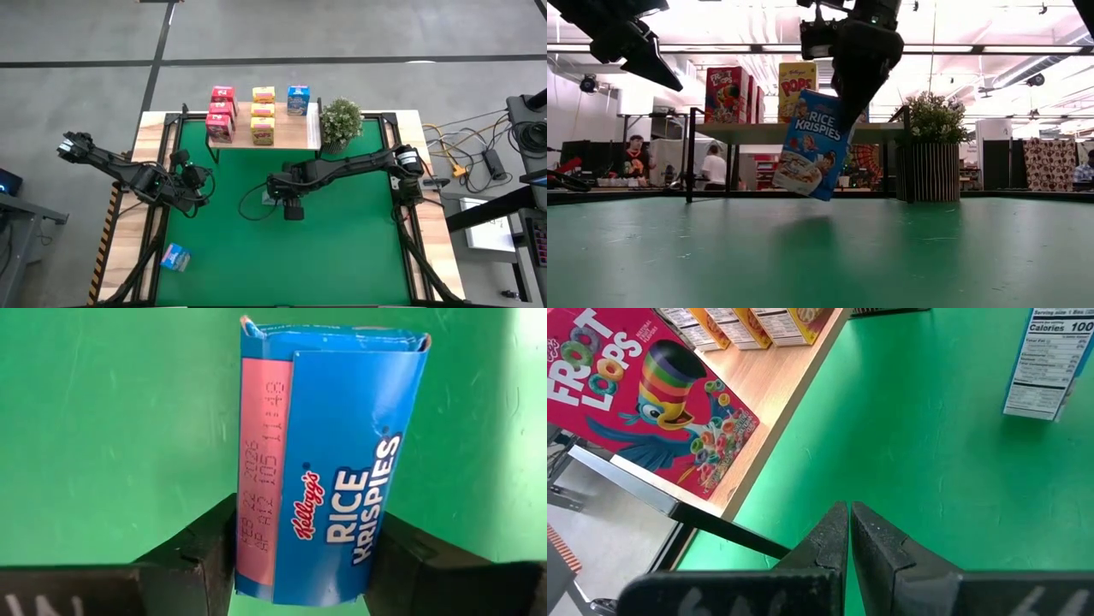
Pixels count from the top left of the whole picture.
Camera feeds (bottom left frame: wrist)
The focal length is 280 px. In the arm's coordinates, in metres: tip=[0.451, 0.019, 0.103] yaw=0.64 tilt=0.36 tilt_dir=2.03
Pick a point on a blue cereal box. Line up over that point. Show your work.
Blue cereal box: at (329, 462)
Spot straight below the gripper: (299, 507)
Offset right in the picture ~ -0.001 m
Offset up in the picture ~ 0.019 m
Picture right, in the arm's axes = (cos(yaw), sin(yaw)) = (cos(0.64), sin(0.64)) = (0.802, 0.597)
Picture up, in the arm's axes = (-sin(yaw), cos(yaw)) = (-0.597, 0.802)
Move = offset right * picture right + offset up * picture up = -0.001 * (0.802, 0.597) + 0.019 * (-0.597, 0.802) = (-0.012, 0.015) m
Target = tip + move = (0.451, 0.019) + (-0.012, 0.015) = (0.439, 0.034) m
Length of the move = sqrt((-0.012)**2 + 0.015**2) = 0.019 m
Lined up already (within 0.02 m)? 0.019 < 0.02, so yes
